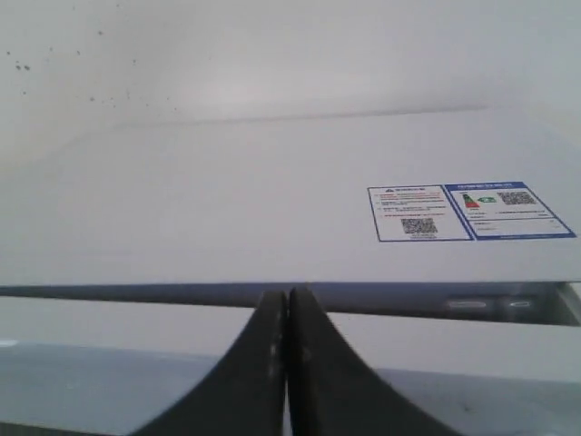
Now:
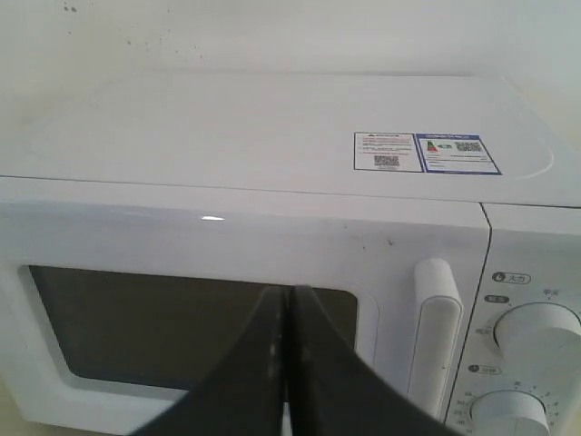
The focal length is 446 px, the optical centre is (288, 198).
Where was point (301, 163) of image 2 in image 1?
[310, 237]
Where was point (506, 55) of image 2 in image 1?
[519, 85]
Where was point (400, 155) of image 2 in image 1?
[435, 217]
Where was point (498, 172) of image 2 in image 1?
[570, 232]
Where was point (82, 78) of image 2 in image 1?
[41, 142]
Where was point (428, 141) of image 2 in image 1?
[464, 193]
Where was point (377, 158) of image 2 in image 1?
[405, 223]
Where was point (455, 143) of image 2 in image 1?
[498, 194]
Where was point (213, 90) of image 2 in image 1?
[192, 146]
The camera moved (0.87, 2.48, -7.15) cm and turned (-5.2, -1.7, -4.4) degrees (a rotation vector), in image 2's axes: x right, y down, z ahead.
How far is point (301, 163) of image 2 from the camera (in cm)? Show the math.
Same point in image 1: (310, 237)
Lens distortion: small
Corrected for the turn = (310, 237) rotated by (5.2, 1.7, 4.4) degrees = (322, 199)
Shift in y = 199 - 163 = 36 px
Pixels from centre = 199 - 198 = 1 px
Depth = (focal length · move down - pixels from centre · move ahead) / shift = (446 · 2.48 - 1 · (-7.15)) / 36 = (1106.08 - (-7.15)) / 36 = 1113.23 / 36 = 30.9 cm
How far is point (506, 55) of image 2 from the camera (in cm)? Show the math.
Same point in image 1: (519, 85)
Lens distortion: small
Corrected for the turn = (519, 85) rotated by (5.2, 1.7, 4.4) degrees = (552, 58)
Shift in x = 552 - 506 = 46 px
Pixels from centre = 552 - 288 = 264 px
Depth = (focal length · move right - pixels from centre · move ahead) / shift = (446 · 0.87 - 264 · (-7.15)) / 46 = (388.02 - (-1887.6)) / 46 = 2275.62 / 46 = 49.5 cm
